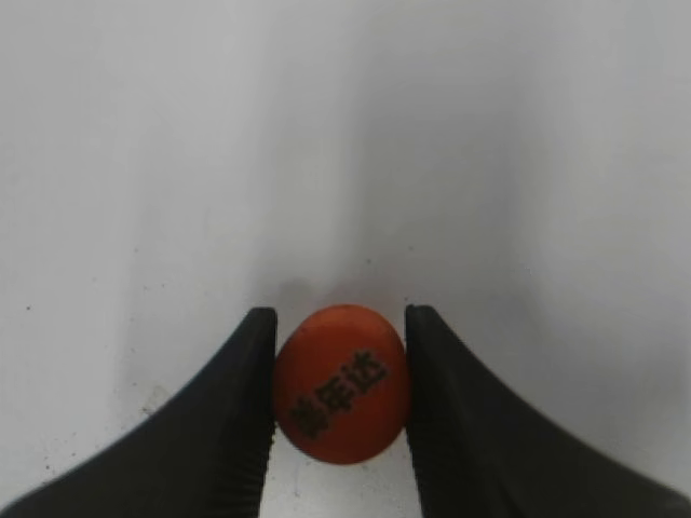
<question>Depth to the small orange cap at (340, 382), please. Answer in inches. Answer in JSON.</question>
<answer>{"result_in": 4.2}</answer>
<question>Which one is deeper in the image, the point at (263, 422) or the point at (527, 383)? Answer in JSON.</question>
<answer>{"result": "point at (527, 383)"}</answer>
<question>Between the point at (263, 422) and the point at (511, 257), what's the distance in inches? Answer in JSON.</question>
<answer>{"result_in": 3.1}</answer>
